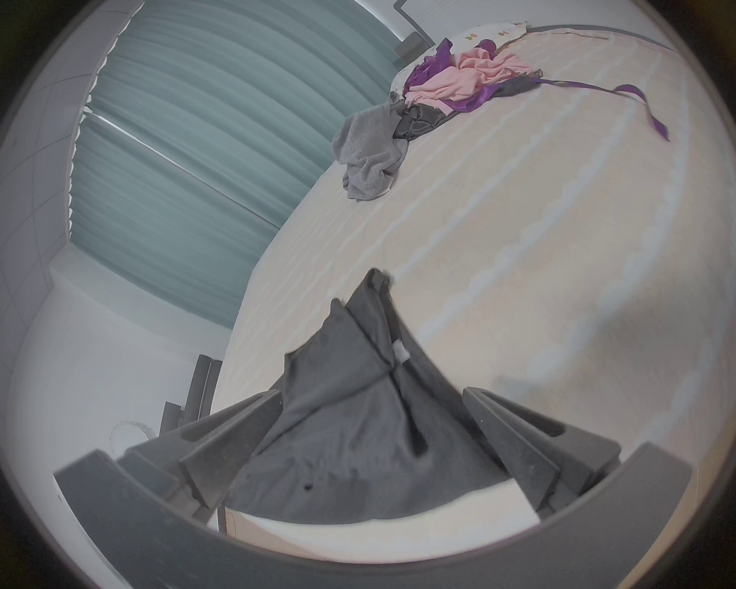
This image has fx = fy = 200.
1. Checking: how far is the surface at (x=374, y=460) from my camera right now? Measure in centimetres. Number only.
12.2
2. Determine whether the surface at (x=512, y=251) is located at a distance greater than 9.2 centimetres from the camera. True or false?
true
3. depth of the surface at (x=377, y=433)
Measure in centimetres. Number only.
13.4
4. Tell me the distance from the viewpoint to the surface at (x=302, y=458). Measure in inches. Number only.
6.8
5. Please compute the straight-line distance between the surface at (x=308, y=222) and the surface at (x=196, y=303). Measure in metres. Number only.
2.185
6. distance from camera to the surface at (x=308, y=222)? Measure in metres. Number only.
0.673
